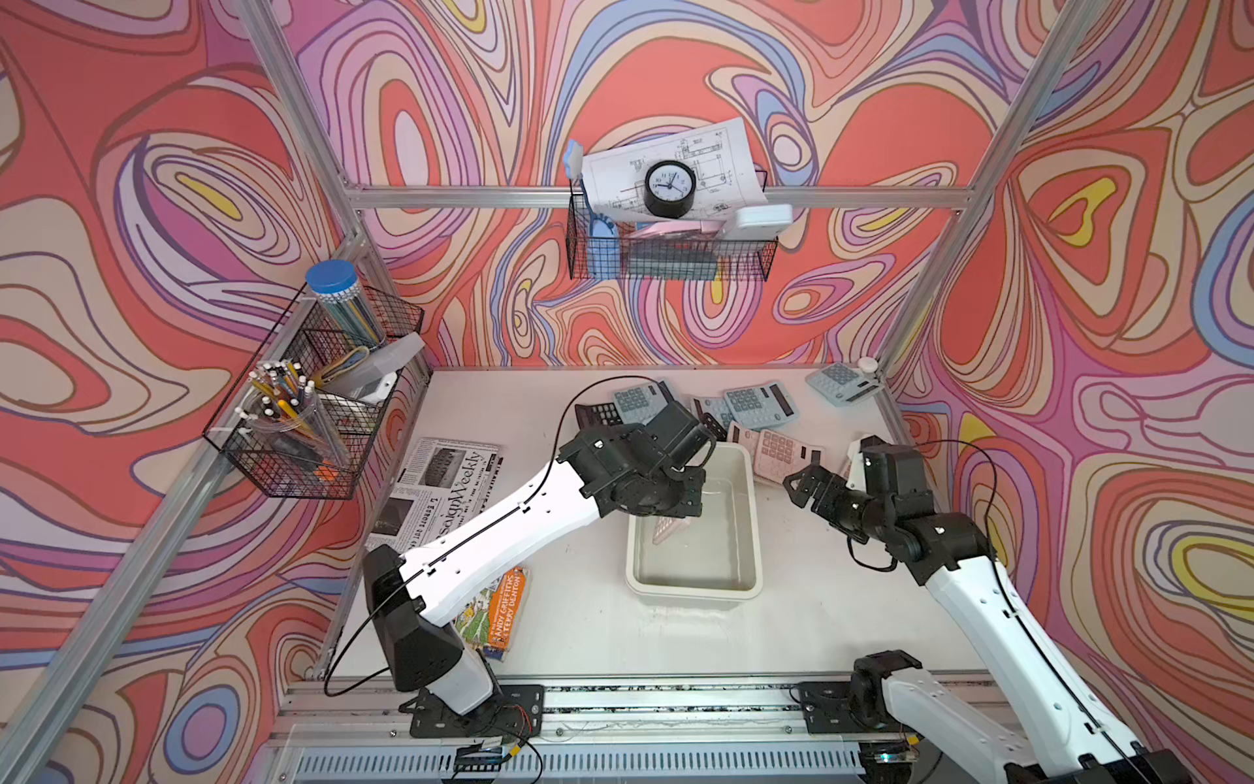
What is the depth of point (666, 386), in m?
1.15
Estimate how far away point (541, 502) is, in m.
0.46
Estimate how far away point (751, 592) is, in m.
0.73
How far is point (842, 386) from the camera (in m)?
1.16
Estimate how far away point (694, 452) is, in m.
0.54
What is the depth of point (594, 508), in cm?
45.5
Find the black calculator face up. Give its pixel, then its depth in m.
(595, 416), 1.099 m
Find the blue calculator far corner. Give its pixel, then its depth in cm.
(840, 384), 116.7 cm
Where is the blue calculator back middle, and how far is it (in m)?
(763, 406), 1.110 m
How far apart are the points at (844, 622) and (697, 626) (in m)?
0.26
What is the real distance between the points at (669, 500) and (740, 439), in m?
0.48
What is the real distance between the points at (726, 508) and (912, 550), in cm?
45.4
